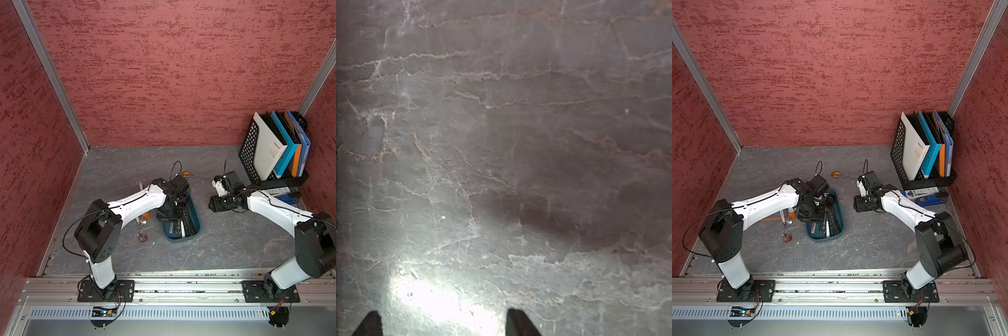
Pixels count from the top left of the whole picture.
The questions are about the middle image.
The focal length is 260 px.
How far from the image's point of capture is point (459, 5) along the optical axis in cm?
15.7

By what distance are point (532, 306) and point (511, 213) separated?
53 mm

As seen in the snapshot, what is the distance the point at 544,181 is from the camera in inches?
6.25

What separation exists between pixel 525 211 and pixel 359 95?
12.7 cm

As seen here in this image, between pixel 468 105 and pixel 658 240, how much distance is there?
124 mm

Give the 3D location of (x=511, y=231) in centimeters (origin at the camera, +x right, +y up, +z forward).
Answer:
(0.3, -3.6, 15.9)

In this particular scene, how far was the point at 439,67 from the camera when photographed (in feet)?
0.516

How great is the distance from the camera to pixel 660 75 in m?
0.158

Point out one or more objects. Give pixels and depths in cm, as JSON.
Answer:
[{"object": "bare grey table", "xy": [599, 154], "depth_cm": 15.9}]

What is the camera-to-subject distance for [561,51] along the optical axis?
6.21 inches

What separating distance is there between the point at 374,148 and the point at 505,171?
8.6 cm

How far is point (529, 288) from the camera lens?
6.28 inches

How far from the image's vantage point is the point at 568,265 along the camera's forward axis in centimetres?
16.0

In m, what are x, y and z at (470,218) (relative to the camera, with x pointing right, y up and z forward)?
(-0.021, -0.029, 0.159)

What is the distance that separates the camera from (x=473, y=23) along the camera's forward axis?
15.7cm
